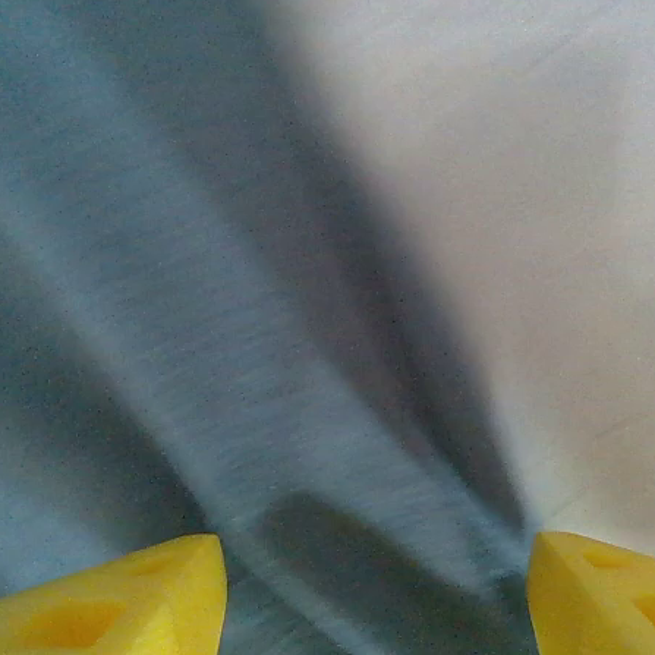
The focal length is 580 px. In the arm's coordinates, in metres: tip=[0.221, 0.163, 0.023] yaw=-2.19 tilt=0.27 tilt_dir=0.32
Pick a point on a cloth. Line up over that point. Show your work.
Cloth: at (169, 337)
Where the gripper would land: (384, 531)
Gap right in the image ≈ -0.033 m
Gap up in the image ≈ 0.036 m
Image right, in the arm's axes = (cos(yaw), sin(yaw)) = (cos(-2.19), sin(-2.19)) = (-0.580, -0.814)
Image up, in the arm's axes = (-sin(yaw), cos(yaw)) = (0.814, -0.580)
Move = gap right * image right + gap up * image up = -0.033 * (-0.580, -0.814) + 0.036 * (0.814, -0.580) = (0.048, 0.006) m
Goal = tip + move = (0.221, 0.163) + (0.048, 0.006) = (0.269, 0.169) m
Distance to move = sqrt(0.048^2 + 0.006^2) = 0.048 m
Lined up already (within 0.02 m)? 0.048 >= 0.02, so no
